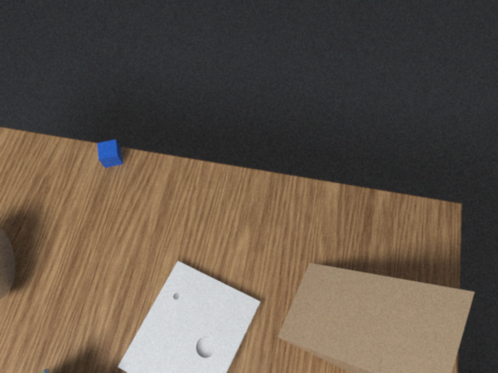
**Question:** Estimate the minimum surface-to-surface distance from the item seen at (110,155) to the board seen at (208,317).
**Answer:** roughly 14.8 centimetres

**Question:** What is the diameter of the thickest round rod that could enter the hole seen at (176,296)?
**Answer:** roughly 0.7 centimetres

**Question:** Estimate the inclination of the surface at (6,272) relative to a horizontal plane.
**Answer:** roughly 90 degrees

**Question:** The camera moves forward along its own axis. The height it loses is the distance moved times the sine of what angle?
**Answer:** roughly 66 degrees

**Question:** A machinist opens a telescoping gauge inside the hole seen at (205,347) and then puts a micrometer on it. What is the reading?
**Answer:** roughly 2.1 centimetres

